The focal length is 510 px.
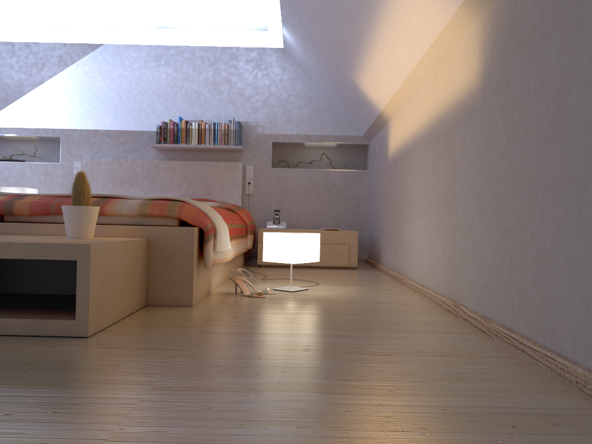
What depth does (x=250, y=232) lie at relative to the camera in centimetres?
426

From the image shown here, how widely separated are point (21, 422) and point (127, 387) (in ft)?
0.84

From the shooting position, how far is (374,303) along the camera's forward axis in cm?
253

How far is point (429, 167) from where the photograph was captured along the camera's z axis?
2849mm

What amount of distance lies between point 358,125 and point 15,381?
14.3ft

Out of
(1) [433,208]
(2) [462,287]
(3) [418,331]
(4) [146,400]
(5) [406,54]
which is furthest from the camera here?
(5) [406,54]

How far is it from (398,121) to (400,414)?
9.80ft

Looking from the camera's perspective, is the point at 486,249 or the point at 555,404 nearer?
the point at 555,404

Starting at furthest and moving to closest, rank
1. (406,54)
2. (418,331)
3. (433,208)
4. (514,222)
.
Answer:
(406,54)
(433,208)
(418,331)
(514,222)

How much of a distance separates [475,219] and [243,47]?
12.9 ft

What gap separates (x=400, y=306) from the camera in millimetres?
2456

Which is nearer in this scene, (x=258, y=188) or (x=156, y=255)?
(x=156, y=255)

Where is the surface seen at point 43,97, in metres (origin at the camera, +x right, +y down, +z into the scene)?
(-2.63, -1.30, 5.35)

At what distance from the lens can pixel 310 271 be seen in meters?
4.13

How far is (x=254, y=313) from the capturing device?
218 cm

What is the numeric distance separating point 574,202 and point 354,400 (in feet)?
2.54

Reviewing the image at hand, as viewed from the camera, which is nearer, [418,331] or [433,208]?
[418,331]

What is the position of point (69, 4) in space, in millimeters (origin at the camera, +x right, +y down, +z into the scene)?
(-2129, -2037, 4810)

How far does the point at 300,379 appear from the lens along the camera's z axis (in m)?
1.28

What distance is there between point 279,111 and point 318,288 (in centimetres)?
278

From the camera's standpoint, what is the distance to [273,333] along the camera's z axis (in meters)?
1.80

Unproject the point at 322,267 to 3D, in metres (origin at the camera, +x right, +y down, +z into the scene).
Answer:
(0.23, 0.39, 4.43)

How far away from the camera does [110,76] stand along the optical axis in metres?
5.35
